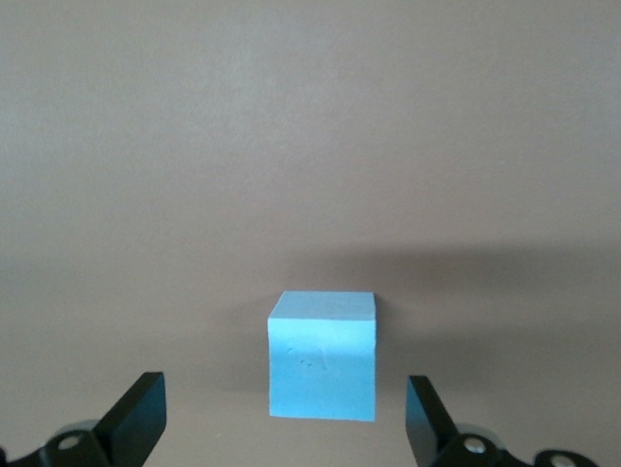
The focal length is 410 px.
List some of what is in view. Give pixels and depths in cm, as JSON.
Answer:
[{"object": "small sky-blue matte cube", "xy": [323, 353], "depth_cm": 21.6}]

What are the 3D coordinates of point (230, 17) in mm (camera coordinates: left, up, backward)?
(51, 139, -263)

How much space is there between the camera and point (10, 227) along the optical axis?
297 mm

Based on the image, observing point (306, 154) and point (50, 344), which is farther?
point (50, 344)

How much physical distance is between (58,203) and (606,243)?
37.0 cm

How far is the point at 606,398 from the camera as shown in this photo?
0.269m

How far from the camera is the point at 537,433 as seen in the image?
27.7 cm

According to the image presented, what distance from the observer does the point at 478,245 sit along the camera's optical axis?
0.869 feet

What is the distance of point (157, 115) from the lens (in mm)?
275

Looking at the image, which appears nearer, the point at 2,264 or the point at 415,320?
the point at 415,320

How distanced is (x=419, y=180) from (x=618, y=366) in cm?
18.1

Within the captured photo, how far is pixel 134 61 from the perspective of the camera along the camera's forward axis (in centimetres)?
27.2

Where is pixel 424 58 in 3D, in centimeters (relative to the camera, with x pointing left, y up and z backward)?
(-7.1, 10.9, -25.3)

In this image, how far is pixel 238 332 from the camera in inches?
11.41

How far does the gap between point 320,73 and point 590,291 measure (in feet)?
0.734

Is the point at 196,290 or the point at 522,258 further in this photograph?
the point at 196,290

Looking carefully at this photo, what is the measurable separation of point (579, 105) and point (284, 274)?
0.702ft

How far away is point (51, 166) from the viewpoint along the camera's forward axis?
11.34 inches
